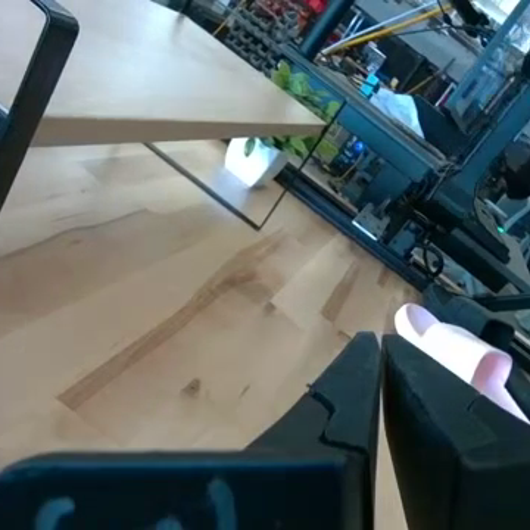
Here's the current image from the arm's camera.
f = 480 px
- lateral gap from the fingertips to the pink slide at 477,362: Right 14cm.
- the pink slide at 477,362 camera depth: 50cm.
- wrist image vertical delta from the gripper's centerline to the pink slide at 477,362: Down 20cm.
